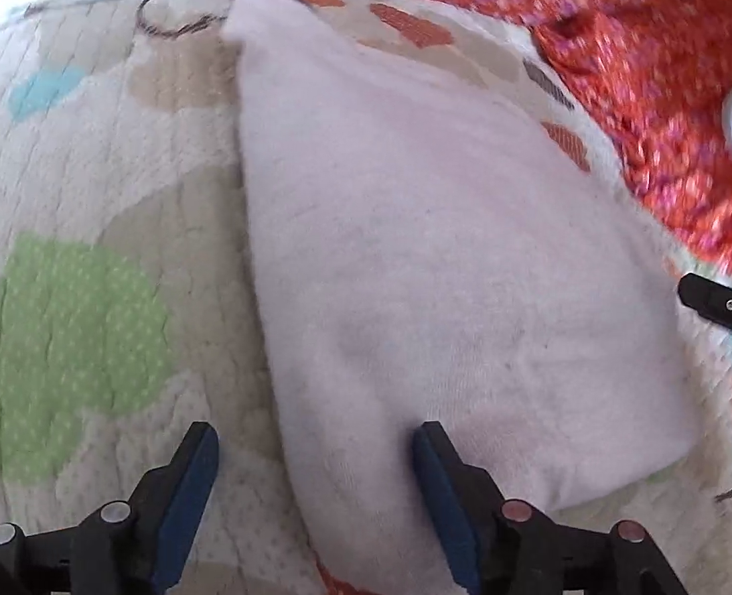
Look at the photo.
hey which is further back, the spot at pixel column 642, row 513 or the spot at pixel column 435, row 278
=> the spot at pixel column 642, row 513
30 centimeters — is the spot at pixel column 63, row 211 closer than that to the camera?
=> yes
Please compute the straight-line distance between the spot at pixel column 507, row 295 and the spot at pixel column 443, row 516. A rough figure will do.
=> 8 centimeters
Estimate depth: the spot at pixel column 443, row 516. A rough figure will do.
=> 9 centimeters
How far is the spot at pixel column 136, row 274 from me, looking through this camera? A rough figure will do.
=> 13 centimeters
